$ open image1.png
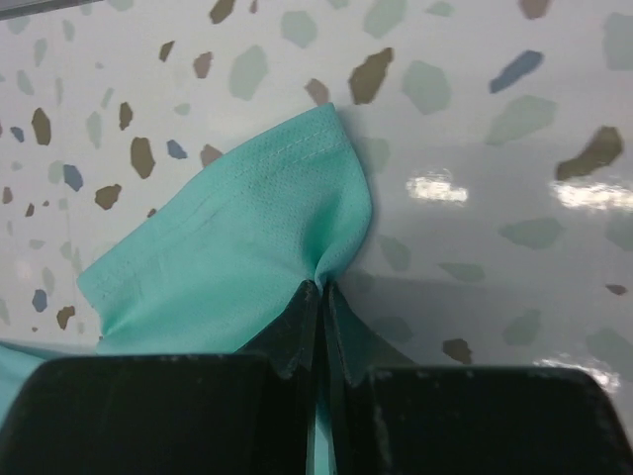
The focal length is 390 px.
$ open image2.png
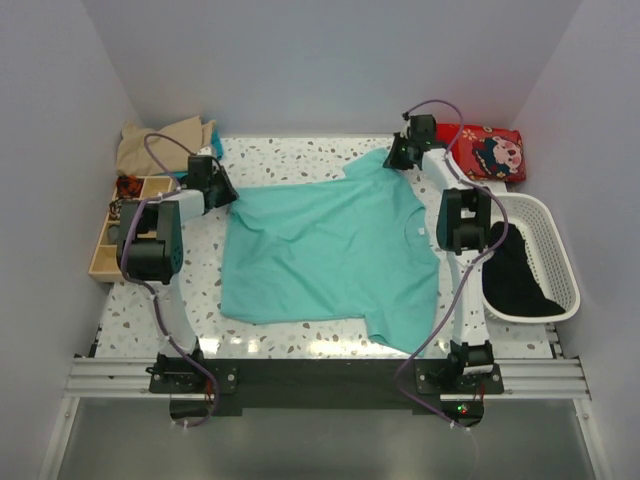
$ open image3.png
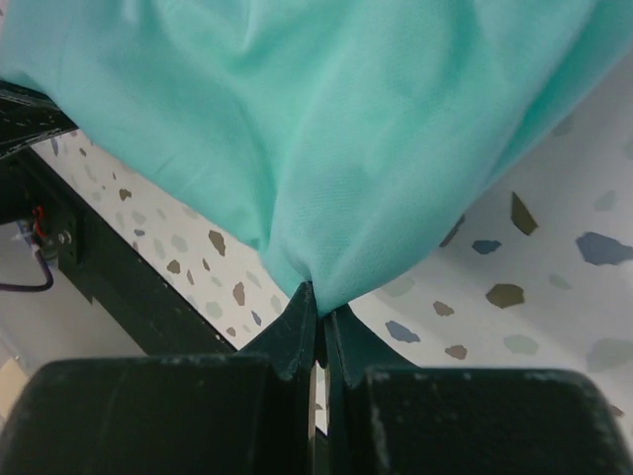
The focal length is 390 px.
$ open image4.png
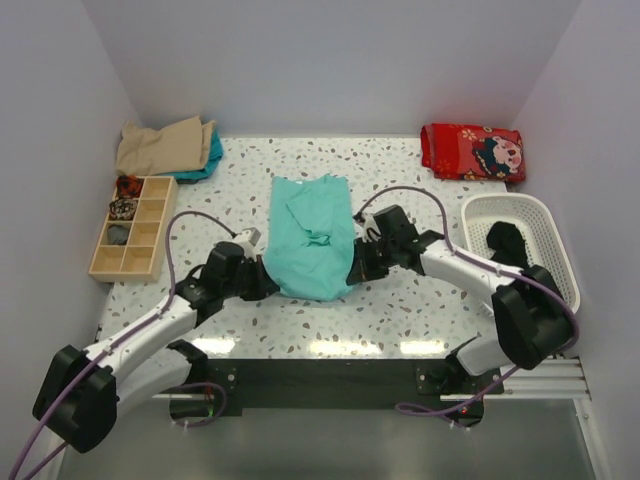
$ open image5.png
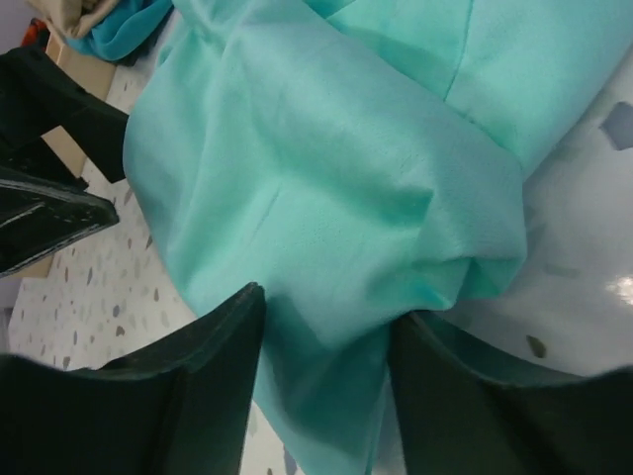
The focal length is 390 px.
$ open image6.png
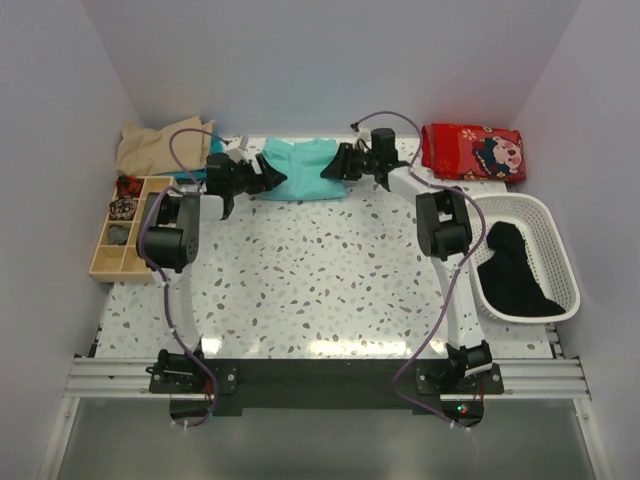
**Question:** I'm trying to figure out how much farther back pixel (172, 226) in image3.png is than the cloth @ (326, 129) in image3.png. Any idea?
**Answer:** 12.8 centimetres.

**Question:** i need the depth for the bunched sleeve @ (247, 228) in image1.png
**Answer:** Roughly 15.5 centimetres.

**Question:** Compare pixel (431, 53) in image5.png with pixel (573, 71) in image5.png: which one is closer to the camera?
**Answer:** Pixel (573, 71) in image5.png, by the look of it.

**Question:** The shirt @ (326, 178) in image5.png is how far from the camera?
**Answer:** About 14.1 centimetres.

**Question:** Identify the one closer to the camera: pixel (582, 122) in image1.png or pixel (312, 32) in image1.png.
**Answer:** The nearer one is pixel (582, 122) in image1.png.

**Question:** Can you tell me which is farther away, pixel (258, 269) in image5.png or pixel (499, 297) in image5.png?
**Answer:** Pixel (258, 269) in image5.png.

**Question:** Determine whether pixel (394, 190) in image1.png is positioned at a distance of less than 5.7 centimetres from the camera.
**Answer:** no

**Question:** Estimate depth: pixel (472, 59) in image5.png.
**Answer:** The depth is 14.0 centimetres.

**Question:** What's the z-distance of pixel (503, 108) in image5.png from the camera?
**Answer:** 13.0 centimetres from the camera.

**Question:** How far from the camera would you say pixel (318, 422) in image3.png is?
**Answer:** About 10.4 centimetres.

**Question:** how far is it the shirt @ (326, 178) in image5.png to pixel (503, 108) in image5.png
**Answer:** Around 6.5 centimetres.

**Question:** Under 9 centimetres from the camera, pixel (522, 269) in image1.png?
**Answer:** no

